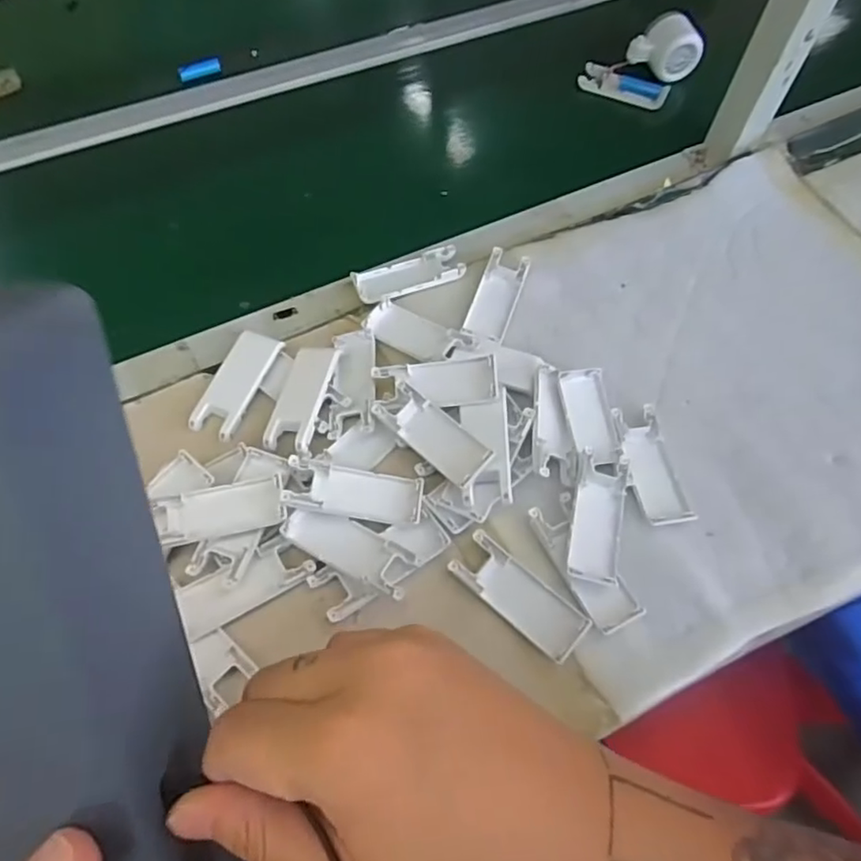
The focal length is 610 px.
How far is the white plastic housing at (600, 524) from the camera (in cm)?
47.0
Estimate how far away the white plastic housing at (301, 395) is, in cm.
51.9
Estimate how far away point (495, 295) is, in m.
0.568
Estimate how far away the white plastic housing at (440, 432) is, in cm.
48.6
